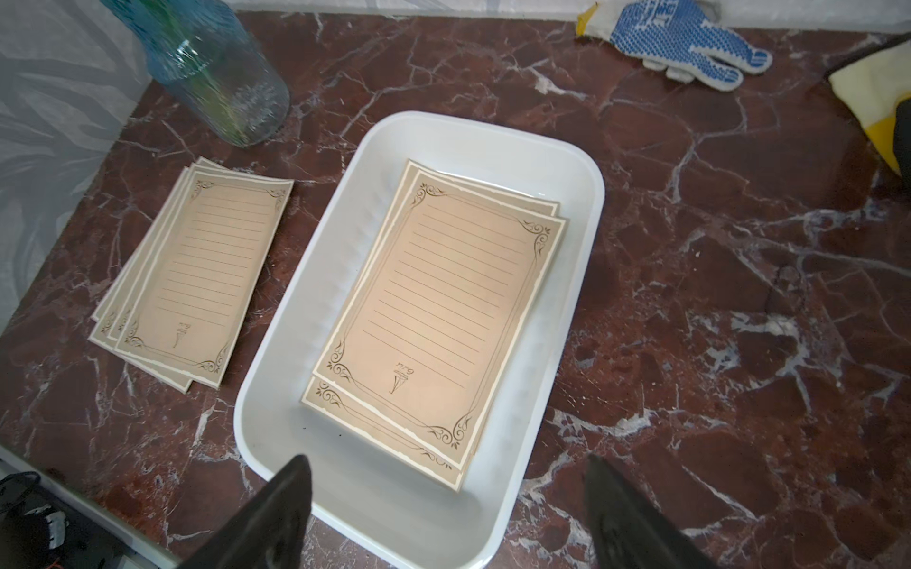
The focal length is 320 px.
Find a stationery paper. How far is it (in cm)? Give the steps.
Location: (419, 346)
Endpoints: (387, 422), (482, 194)
Span in pixels = sqrt((482 - 387)**2 + (422 - 194)**2) = 247 px
Physical span ~ 25.4 cm
Distance from the camera = focal length * physical span / span in pixels = 320 * 25.4 / 247 = 32.9 cm
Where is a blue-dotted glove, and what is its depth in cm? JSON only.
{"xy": [662, 32], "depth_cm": 37.0}
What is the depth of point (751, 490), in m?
0.261
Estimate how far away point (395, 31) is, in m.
0.482
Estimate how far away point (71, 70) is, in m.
0.509
